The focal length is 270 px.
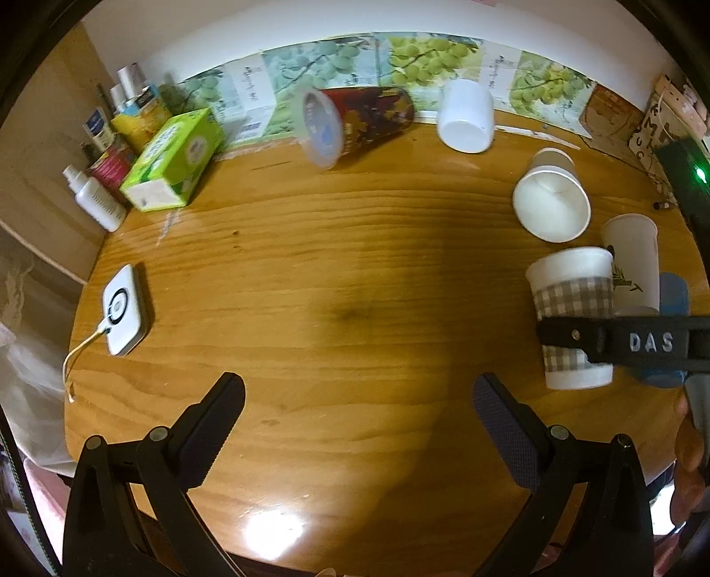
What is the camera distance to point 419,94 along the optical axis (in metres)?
0.309

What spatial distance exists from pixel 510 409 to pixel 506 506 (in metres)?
0.140

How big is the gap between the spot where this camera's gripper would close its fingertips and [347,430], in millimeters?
67

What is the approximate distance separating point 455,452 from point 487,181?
24.6 cm

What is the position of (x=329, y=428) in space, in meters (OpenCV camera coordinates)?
(-0.018, 0.089, 0.169)

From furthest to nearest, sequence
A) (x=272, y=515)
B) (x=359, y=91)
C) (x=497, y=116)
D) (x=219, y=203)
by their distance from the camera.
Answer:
(x=497, y=116)
(x=219, y=203)
(x=359, y=91)
(x=272, y=515)

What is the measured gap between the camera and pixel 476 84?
222 millimetres

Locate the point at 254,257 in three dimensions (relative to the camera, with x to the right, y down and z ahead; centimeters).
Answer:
(-8.9, -3.4, 22.5)

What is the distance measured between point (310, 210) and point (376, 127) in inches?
4.09

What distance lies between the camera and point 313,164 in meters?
0.264

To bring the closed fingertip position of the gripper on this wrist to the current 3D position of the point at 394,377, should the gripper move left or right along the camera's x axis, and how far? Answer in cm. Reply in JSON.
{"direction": "right", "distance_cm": 2.7}

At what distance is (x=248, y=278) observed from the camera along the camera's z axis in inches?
8.60

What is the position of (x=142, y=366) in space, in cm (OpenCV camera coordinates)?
(-20.5, 6.7, 19.6)

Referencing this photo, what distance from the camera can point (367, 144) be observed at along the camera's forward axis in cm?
24.4

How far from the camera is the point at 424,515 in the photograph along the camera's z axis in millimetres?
139

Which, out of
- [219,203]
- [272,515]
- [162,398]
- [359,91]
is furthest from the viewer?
[219,203]

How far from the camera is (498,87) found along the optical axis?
27.9cm

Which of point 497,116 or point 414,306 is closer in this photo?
point 414,306

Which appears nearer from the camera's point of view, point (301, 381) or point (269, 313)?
point (301, 381)

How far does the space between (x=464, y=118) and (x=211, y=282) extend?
0.945ft

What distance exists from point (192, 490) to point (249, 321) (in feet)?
0.521

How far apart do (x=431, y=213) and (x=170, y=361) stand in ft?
0.874

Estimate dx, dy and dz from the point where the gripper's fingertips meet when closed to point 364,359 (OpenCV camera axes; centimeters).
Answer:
(0.6, 0.8, 5.5)

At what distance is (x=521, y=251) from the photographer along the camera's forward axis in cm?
20.5

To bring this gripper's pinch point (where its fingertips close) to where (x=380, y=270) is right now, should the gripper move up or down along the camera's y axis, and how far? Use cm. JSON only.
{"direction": "up", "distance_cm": 5.5}

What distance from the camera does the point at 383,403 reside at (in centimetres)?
17.3

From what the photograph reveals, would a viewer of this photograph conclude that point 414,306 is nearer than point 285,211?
Yes
